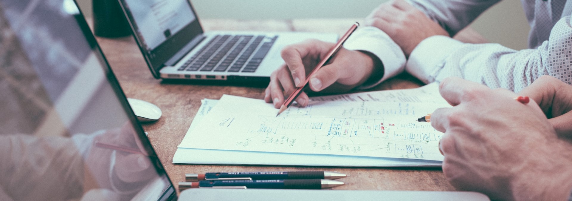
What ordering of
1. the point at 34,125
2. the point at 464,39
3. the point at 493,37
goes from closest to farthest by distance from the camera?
the point at 34,125, the point at 464,39, the point at 493,37

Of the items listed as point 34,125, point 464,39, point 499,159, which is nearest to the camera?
point 34,125

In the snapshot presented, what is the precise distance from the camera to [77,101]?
0.28 metres

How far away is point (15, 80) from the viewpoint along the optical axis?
236mm

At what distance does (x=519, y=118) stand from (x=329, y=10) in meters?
1.62

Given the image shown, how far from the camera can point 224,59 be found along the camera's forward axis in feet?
2.55

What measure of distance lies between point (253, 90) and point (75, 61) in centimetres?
43

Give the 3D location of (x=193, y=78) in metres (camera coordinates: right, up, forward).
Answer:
(-0.20, 0.05, 0.72)

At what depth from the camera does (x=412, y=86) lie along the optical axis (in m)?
0.72

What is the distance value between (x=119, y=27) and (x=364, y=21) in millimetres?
736

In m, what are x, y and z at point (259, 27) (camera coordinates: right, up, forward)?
(-0.09, 0.25, 1.16)

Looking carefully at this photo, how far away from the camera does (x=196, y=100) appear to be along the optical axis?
657 millimetres

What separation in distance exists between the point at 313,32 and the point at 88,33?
81 centimetres

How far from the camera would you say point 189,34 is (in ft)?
3.02

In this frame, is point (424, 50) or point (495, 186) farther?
point (424, 50)

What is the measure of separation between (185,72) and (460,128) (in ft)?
1.77

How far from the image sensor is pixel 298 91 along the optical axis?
23.2 inches

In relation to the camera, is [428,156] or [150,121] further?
[150,121]

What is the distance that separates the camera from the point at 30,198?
24 centimetres

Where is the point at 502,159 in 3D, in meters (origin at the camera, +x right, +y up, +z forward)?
(0.22, -0.06, 0.36)

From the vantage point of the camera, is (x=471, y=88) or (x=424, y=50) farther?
(x=424, y=50)

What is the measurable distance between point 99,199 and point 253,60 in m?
0.53

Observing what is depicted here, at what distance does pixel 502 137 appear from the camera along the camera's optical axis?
36cm
